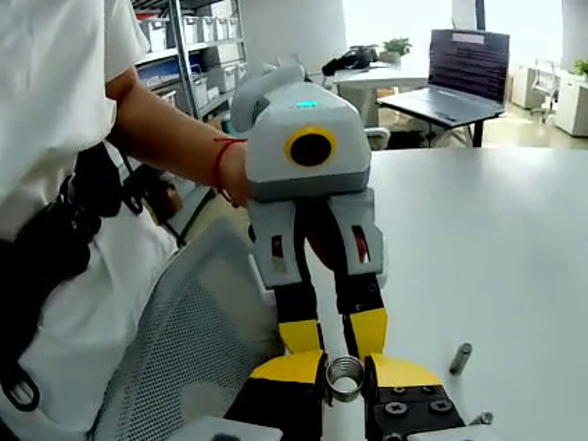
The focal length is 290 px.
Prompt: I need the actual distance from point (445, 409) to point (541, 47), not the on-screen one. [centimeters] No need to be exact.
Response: approximately 542cm

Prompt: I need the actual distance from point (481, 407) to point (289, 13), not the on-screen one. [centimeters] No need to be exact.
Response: approximately 446cm

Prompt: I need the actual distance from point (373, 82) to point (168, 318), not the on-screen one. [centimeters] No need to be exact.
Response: approximately 206cm

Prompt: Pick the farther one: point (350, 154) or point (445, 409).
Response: point (350, 154)

